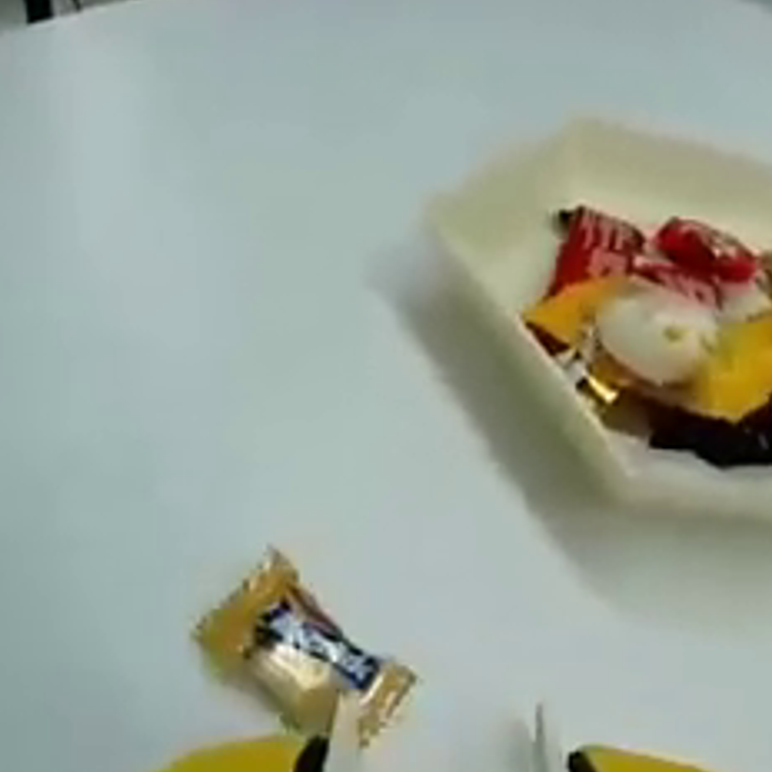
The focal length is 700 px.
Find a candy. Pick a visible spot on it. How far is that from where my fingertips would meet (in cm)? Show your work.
Where the fingertips would meet: at (496, 717), depth ~ 12.8 cm
Candy: at (267, 637), depth ~ 14.0 cm
Forward = object depth - fingertip depth = 14.0 - 12.8 = 1.2 cm
Right of the fingertips ~ -4.7 cm
Down from the fingertips ~ -1.2 cm
Total distance = sqrt(forward**2 + right**2 + down**2) = sqrt(1.2**2 + (-4.7)**2 + (-1.2)**2) = 5.0 cm
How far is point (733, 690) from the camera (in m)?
0.156
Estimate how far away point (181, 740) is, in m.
0.136
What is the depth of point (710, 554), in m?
0.183
